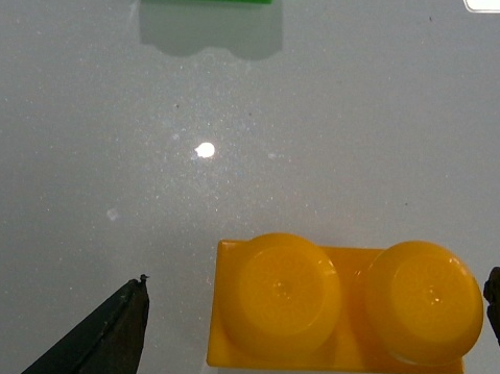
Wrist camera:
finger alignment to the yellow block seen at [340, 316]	0.8 cm right / 0.4 cm down
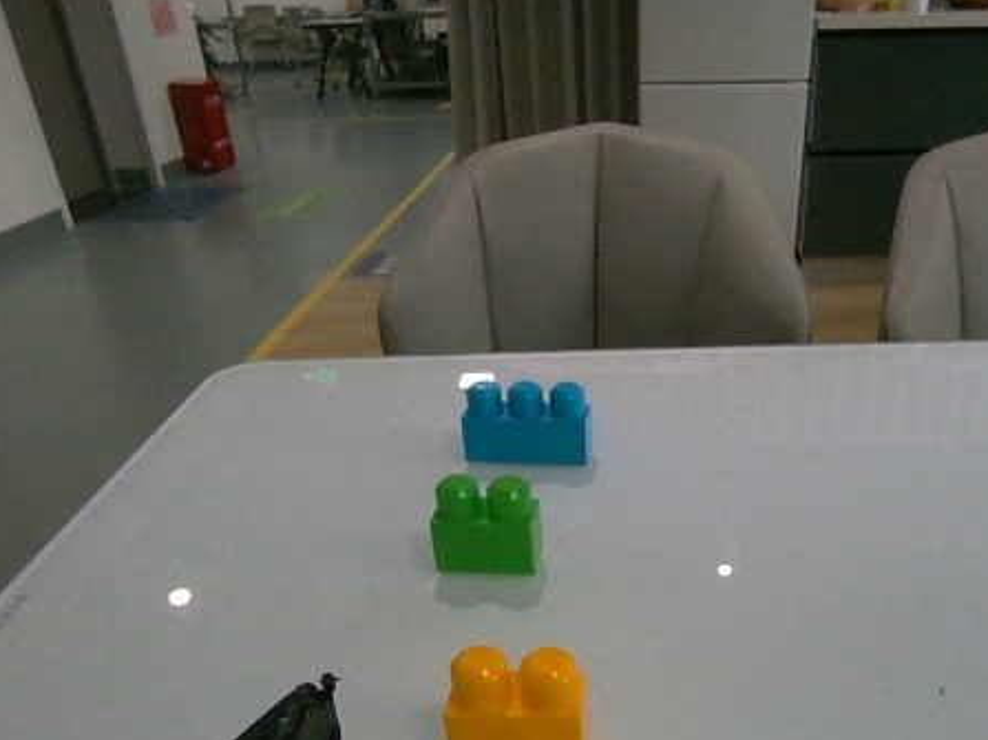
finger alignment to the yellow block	4.4 cm left / 22.1 cm down
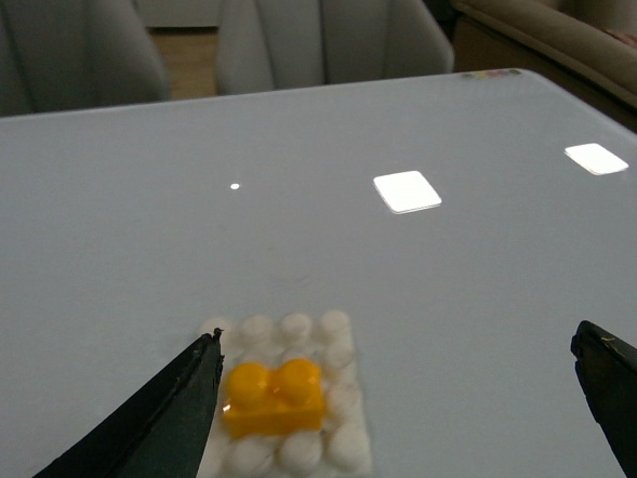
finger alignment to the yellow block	5.2 cm left / 14.1 cm down
